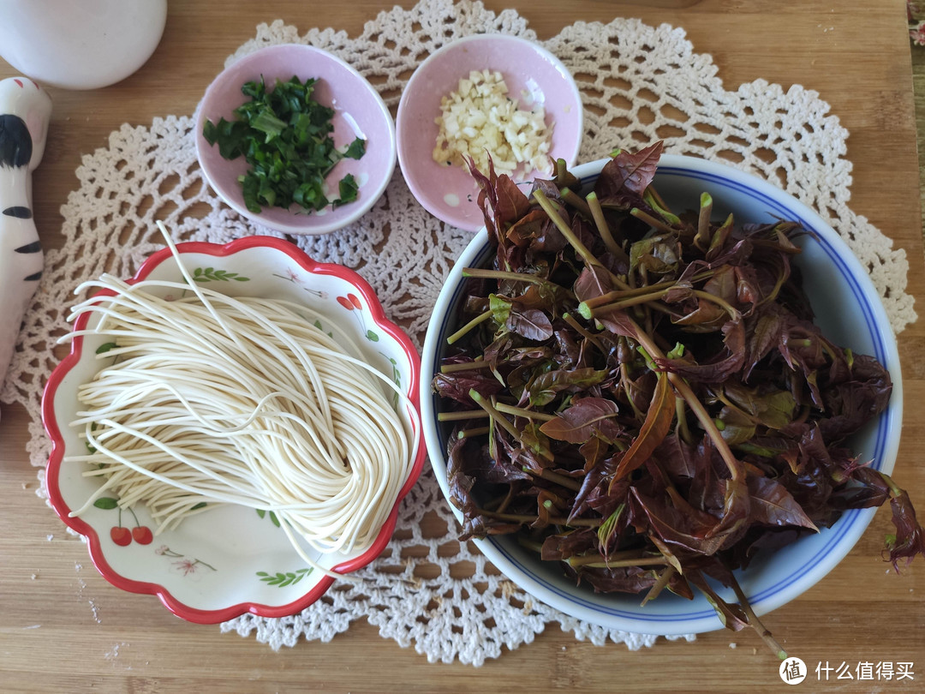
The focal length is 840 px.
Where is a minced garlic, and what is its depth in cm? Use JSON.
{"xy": [492, 128], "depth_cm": 41.6}
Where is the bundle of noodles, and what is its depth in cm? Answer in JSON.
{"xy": [239, 415], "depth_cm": 38.6}
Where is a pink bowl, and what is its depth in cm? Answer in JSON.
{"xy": [347, 127], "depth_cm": 42.8}
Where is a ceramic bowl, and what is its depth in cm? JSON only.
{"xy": [832, 314], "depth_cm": 33.7}
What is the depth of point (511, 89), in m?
0.426
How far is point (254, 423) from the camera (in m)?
0.387
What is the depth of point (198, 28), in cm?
42.5
